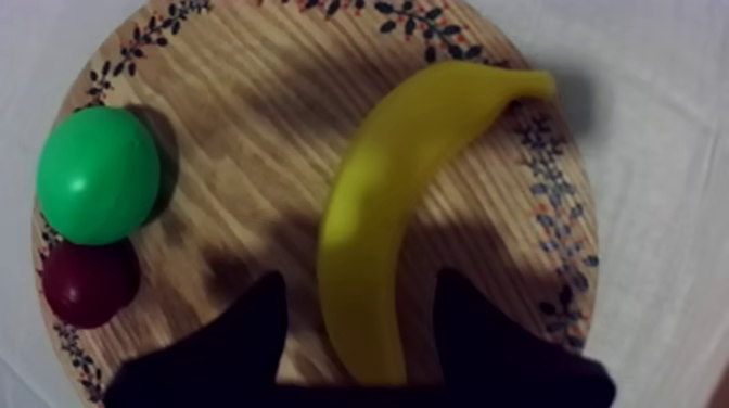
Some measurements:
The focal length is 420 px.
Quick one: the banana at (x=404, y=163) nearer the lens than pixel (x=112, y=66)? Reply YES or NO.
YES
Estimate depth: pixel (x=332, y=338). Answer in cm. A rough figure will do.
Its depth is about 16 cm.
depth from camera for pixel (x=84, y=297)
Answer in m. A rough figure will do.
The depth is 0.16 m.
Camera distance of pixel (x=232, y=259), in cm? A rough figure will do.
Somewhere near 19 cm.
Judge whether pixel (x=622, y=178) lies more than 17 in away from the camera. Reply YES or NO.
NO
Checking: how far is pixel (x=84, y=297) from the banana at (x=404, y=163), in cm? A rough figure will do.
Just about 16 cm.
